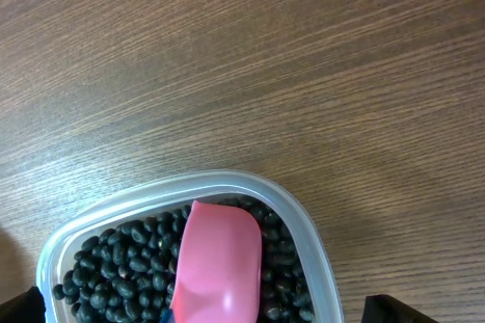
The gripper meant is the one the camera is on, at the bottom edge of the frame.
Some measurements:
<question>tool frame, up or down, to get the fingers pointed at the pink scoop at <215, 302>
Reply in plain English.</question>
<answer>In the gripper's frame, pointing straight at the pink scoop at <215, 302> requires the gripper to move down.</answer>
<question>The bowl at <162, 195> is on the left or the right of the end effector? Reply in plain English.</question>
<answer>Relative to the gripper, the bowl at <162, 195> is on the left.</answer>
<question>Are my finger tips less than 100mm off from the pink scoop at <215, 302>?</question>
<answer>Yes</answer>
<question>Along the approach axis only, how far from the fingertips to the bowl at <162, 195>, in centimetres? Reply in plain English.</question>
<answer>The approach depth from the fingertips to the bowl at <162, 195> is about 8.4cm.</answer>
